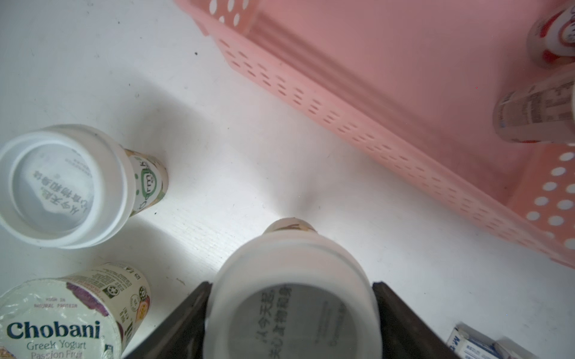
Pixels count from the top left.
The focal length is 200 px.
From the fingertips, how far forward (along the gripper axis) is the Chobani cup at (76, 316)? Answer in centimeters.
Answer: 2.3 cm
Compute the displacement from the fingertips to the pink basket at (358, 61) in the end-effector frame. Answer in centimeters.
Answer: 6.7 cm to the right, 9.5 cm up, 15.9 cm forward
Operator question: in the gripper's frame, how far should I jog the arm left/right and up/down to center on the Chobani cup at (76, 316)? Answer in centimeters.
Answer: 14.9 cm to the left, 5.6 cm down
